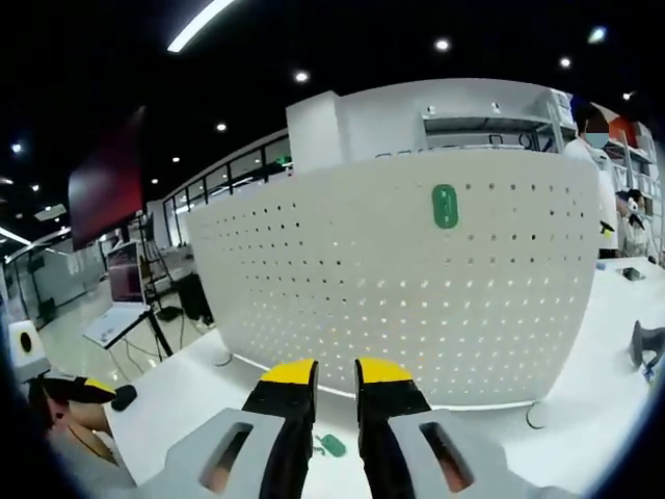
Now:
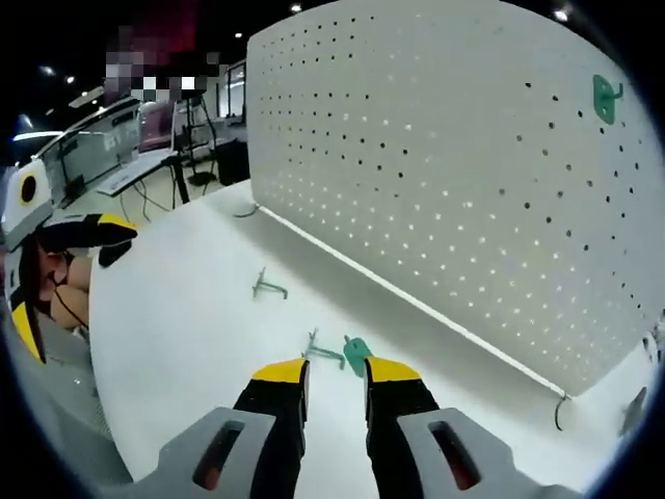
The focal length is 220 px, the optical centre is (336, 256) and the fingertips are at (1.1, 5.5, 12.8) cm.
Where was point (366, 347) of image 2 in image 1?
[336, 438]
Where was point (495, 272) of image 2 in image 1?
[423, 354]
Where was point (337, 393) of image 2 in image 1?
[323, 473]
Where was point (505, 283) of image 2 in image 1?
[435, 356]
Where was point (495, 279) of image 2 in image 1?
[426, 357]
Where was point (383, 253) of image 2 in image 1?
[342, 366]
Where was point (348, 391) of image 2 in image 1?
[331, 469]
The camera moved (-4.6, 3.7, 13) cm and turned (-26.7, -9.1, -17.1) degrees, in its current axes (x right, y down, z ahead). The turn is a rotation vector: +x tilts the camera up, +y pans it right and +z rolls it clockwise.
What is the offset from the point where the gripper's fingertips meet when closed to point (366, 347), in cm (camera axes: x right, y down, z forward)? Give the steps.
Match in image 1: (336, 438)
Lens distortion: too large to triangulate
Estimated depth ~ 21.7 cm
Right of the camera ~ 3.2 cm
Down from the camera ~ 9.5 cm
Offset = (right, down, depth) - fingertips = (3.2, 9.5, 21.7) - (1.1, 5.5, 12.8) = (2.1, 4.0, 8.9) cm
Between the fingers? no
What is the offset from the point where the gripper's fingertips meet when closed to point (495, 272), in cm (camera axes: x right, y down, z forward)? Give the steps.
Match in image 1: (423, 354)
Lens distortion: too large to triangulate
Estimated depth ~ 18.0 cm
Right of the camera ~ 16.1 cm
Down from the camera ~ 1.6 cm
Offset = (right, down, depth) - fingertips = (16.1, 1.6, 18.0) - (1.1, 5.5, 12.8) = (15.0, -3.9, 5.2) cm
Between the fingers? no
